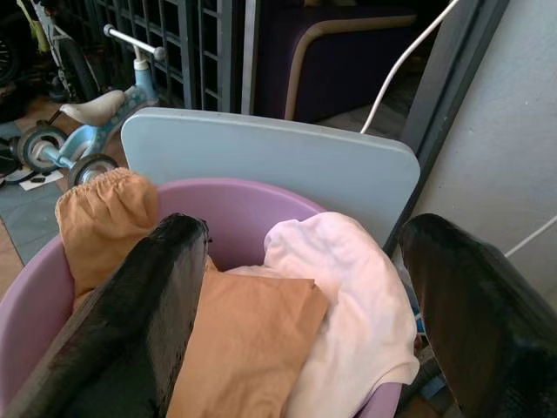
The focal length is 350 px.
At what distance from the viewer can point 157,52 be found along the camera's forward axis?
1162 millimetres

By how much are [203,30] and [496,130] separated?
952mm

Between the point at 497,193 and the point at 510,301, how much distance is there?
2.682 ft

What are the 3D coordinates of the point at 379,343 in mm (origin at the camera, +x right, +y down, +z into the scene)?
(81, 113, 285)

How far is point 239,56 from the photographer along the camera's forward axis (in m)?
1.246

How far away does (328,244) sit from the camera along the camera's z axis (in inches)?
14.73

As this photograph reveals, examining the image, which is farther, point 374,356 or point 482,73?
point 482,73

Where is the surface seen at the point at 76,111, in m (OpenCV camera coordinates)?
(-0.663, -0.300, 1.142)

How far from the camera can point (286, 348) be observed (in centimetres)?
30.4

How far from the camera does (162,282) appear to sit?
66 mm

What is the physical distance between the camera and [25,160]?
1.211m

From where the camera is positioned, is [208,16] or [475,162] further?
[208,16]

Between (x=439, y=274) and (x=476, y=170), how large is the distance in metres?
0.799

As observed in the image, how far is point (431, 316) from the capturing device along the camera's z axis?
8.8cm

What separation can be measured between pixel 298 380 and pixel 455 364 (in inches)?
9.74

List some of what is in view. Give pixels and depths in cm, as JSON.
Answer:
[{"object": "tan cloth", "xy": [251, 340], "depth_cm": 30.6}, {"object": "white garment", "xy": [348, 295], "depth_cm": 33.9}]

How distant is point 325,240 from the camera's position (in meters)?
0.378

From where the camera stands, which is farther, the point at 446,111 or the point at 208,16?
the point at 208,16
